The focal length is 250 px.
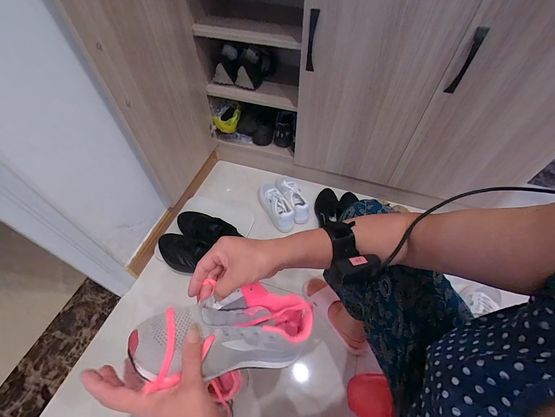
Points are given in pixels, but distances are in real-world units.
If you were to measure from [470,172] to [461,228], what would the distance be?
2.294 feet

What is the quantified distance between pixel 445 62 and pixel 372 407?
0.840 m

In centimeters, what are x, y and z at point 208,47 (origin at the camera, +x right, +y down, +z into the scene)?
(-24.6, -57.4, 90.5)

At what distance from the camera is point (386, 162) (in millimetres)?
920

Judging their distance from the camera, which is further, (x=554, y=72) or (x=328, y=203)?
(x=328, y=203)

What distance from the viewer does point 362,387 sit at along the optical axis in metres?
0.634

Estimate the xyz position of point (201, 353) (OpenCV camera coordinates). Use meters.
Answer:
(-0.084, 0.160, 0.280)

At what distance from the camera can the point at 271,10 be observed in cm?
80.9

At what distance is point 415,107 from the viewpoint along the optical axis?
0.744 meters

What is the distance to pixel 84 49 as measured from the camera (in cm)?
50.9

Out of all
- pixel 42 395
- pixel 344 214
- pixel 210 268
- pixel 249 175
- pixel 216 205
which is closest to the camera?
pixel 210 268

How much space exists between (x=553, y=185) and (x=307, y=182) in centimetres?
115.4

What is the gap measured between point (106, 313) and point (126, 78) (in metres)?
0.707

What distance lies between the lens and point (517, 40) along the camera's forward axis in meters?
0.549

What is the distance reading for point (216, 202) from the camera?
41.57 inches

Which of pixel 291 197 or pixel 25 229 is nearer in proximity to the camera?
pixel 25 229

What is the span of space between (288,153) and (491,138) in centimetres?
67.2

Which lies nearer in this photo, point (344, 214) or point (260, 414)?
point (344, 214)

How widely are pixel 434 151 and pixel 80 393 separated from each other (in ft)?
4.080

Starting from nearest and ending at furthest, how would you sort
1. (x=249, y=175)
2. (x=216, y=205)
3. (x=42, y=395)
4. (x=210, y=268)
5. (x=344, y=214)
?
(x=210, y=268) → (x=344, y=214) → (x=42, y=395) → (x=216, y=205) → (x=249, y=175)

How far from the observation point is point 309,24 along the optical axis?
25.93 inches

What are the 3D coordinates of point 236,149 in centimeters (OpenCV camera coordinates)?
(-19.0, -27.0, 115.9)

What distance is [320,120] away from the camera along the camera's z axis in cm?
90.1
